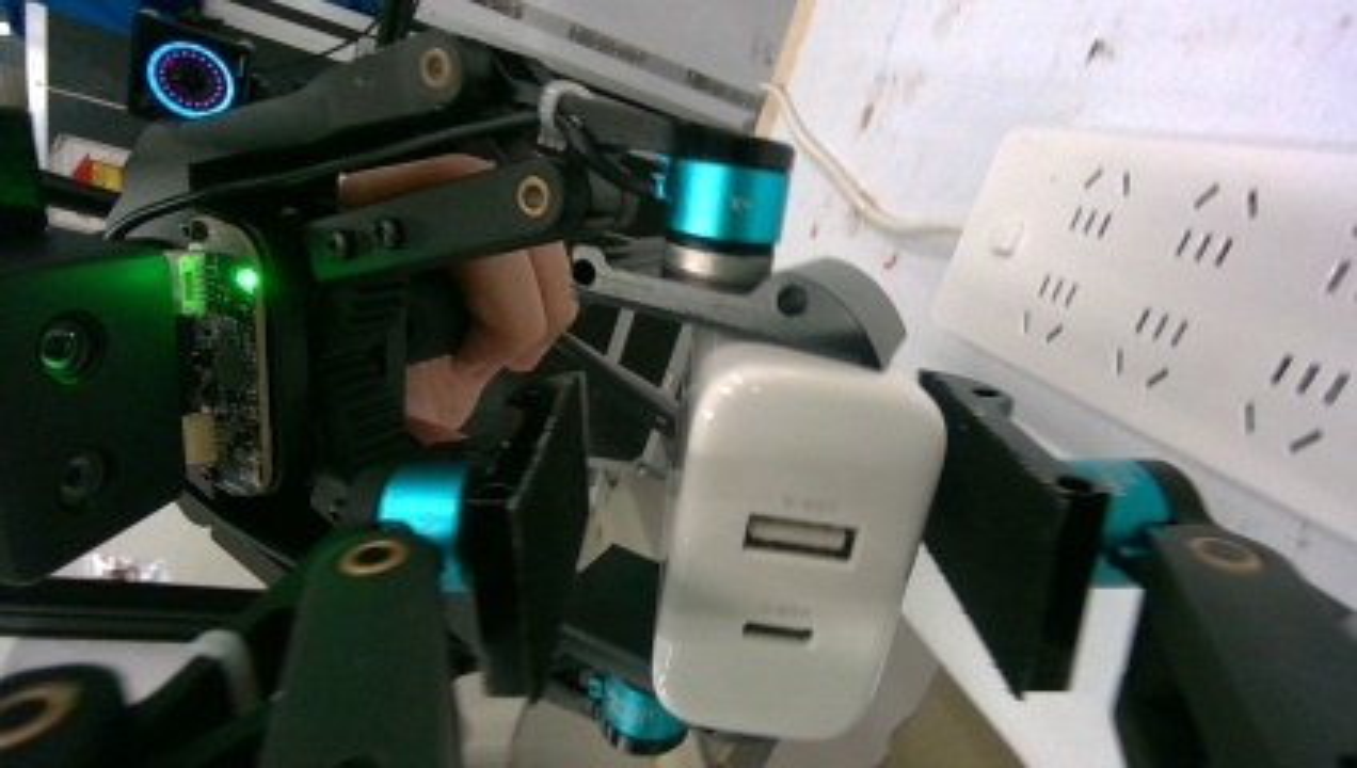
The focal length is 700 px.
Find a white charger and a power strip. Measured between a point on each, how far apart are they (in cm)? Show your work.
White charger: pixel (811, 443), depth ≈ 6.2 cm
Power strip: pixel (1150, 280), depth ≈ 21.7 cm
Offset across the image ≈ 14.2 cm
Depth offset = 21.7 − 6.2 = 15.5 cm
Straight-line distance = √(offset across the image² + depth offset²) = √(14.2² + 15.5²) = 21.0 cm
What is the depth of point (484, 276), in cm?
15.2
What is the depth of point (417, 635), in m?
0.066
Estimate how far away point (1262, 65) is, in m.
0.226
